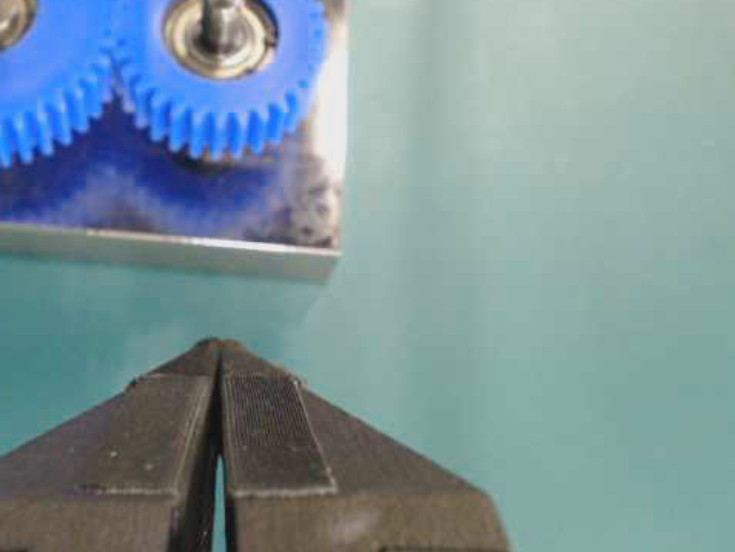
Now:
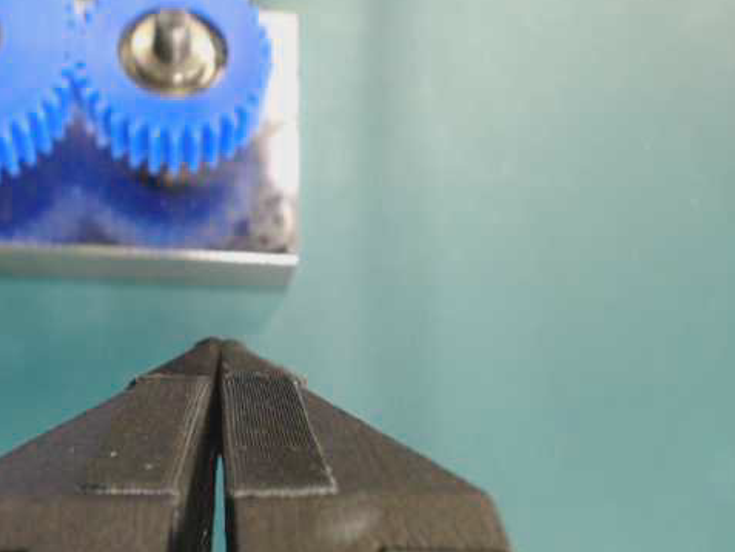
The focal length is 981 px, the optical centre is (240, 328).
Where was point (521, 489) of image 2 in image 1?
[565, 503]
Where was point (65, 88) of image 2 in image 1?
[105, 66]
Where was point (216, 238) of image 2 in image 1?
[256, 226]
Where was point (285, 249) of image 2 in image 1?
[329, 240]
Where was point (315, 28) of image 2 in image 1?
[365, 5]
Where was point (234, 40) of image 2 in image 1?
[286, 21]
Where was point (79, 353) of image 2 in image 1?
[108, 343]
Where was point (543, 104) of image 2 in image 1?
[603, 94]
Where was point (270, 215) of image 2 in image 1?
[314, 204]
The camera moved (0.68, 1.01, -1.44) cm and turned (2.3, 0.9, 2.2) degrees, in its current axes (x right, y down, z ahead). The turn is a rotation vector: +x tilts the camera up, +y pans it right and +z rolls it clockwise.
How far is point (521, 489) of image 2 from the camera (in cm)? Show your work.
Match in image 1: (565, 503)
Lens distortion: small
Without the rotation = (565, 503) rotated by (-2.3, -0.9, -2.2) degrees = (558, 531)
Parallax in y = 531 - 489 = 42 px
Pixels from centre = 531 - 328 = 203 px
Depth = (focal length × move down - pixels from centre × move ahead) / parallax = (981 × 1.01 - 203 × (-1.44)) / 42 = (990.81 - (-292.32)) / 42 = 1283.13 / 42 = 30.6 cm
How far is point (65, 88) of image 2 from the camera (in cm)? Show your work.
Match in image 1: (105, 66)
Lens distortion: small
Without the rotation = (105, 66) rotated by (-2.3, -0.9, -2.2) degrees = (82, 113)
Parallax in y = 113 - 88 = 25 px
Pixels from centre = 113 - 328 = -215 px
Depth = (focal length × move down - pixels from centre × move ahead) / parallax = (981 × 1.01 - (-215) × (-1.44)) / 25 = (990.81 - 309.6) / 25 = 681.21 / 25 = 27.2 cm
